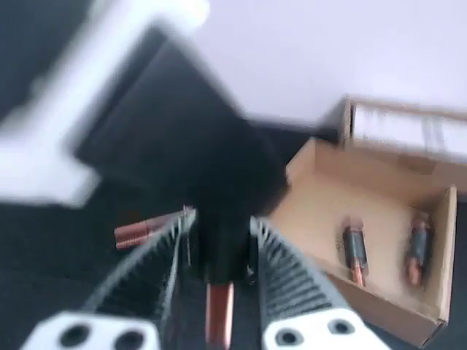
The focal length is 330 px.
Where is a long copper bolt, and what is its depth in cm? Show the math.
Location: (220, 297)
Edges: (205, 315), (232, 316)
Size in pixels = √((232 - 205)² + (316 - 315)²) = 27 px
True size ≈ 1.1 cm
Depth = focal length · true size / size in pixels = 330 · 1.1 / 27 = 13.4 cm
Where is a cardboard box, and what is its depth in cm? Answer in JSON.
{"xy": [336, 182], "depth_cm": 38.9}
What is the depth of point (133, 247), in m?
0.324
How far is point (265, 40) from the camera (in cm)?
43.1
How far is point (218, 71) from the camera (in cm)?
46.8
